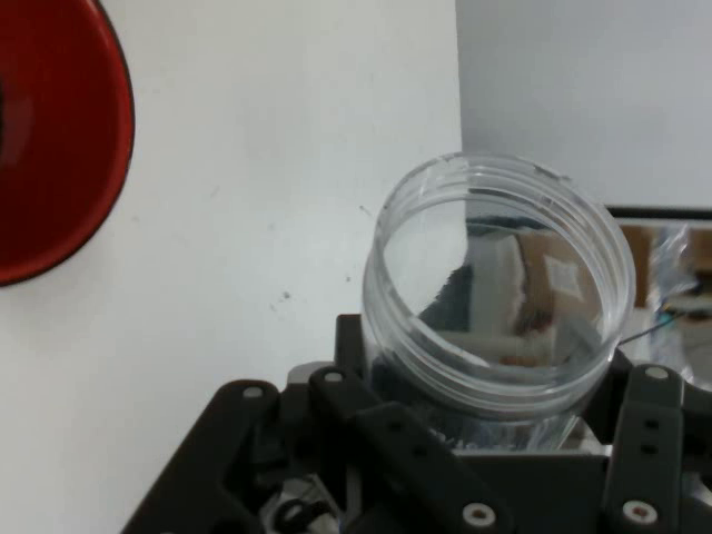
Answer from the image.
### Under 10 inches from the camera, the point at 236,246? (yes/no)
No

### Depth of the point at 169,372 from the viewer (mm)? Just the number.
447

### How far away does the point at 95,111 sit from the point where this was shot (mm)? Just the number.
329

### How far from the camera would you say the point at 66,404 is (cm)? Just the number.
38

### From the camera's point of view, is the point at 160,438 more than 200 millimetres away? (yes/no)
Yes

